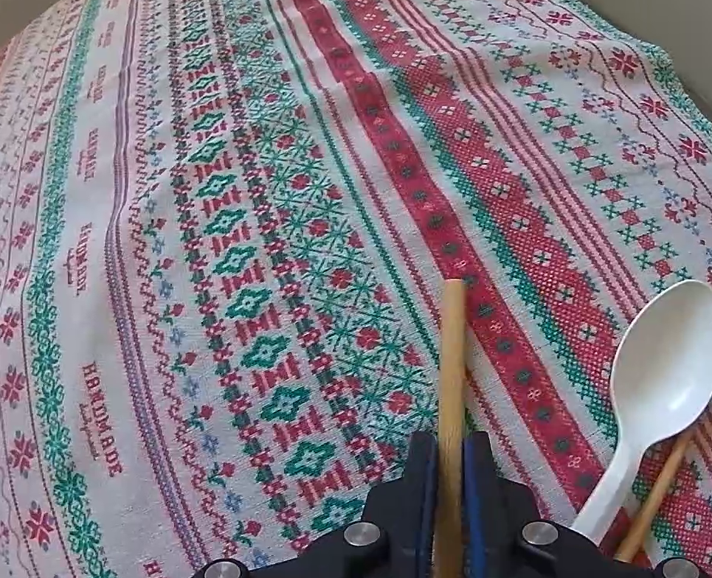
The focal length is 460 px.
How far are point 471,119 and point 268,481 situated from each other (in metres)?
0.149

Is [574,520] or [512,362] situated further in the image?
[512,362]

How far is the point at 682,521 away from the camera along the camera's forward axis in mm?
100

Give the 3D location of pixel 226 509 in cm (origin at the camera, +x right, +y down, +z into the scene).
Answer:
(-4.2, 6.4, 12.3)

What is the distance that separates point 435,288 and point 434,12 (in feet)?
0.561

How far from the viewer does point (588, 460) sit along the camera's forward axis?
11.4 cm

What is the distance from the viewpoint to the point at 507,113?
16.9 centimetres

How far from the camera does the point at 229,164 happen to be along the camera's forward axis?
0.174 metres

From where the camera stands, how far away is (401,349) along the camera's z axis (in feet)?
0.445

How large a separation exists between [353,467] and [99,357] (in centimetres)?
10.2

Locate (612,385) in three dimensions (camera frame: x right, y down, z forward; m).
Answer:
(0.074, 0.028, 0.115)

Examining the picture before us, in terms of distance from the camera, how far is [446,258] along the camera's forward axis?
14.7 centimetres

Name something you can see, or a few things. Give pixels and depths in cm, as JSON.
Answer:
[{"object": "wooden chopstick", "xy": [451, 373], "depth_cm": 12.7}]

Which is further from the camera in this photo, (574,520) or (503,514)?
(574,520)

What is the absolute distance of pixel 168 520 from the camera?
0.403 ft

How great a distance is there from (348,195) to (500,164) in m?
0.057

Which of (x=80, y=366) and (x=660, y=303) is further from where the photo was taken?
(x=80, y=366)

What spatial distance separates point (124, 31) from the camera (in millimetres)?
260
